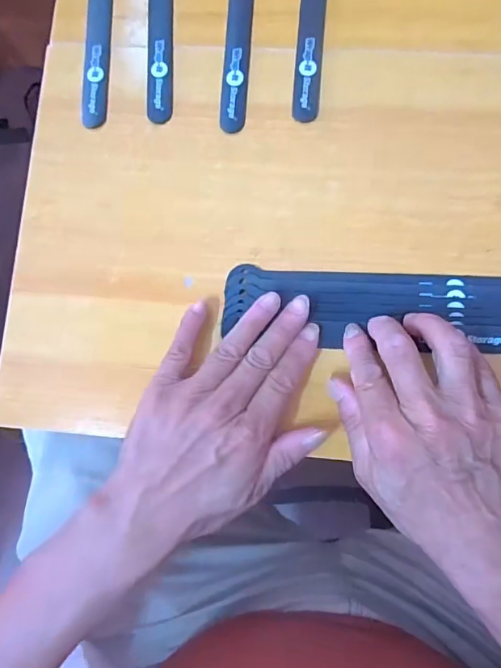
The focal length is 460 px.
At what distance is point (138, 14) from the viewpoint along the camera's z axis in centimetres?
36.0

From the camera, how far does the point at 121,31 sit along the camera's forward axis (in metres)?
0.36

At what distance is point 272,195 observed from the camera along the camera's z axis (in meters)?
0.34

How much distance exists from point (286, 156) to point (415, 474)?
23.5 cm

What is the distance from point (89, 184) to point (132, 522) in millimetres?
242

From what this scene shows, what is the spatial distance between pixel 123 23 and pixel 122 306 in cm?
22.6

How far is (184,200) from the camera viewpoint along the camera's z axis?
348mm

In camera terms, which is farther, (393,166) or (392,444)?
(393,166)

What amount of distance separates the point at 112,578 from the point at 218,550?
0.16 metres

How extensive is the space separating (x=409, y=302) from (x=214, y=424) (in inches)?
6.04

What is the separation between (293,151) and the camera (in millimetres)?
338

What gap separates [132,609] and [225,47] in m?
0.44

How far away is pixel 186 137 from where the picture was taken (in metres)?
0.35

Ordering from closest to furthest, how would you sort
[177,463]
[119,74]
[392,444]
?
[392,444]
[177,463]
[119,74]

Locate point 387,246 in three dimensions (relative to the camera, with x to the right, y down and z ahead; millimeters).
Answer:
(98, -63, 322)

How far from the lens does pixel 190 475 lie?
0.938ft

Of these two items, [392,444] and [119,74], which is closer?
[392,444]

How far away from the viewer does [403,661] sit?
0.981 feet

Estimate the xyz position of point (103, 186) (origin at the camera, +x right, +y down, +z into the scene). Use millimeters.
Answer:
(-112, -113, 354)

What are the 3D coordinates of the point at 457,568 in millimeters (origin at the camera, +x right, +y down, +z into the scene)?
(117, 131, 262)

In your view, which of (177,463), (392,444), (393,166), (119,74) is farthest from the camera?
(119,74)

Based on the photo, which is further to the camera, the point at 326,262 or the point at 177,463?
the point at 326,262

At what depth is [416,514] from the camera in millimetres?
264
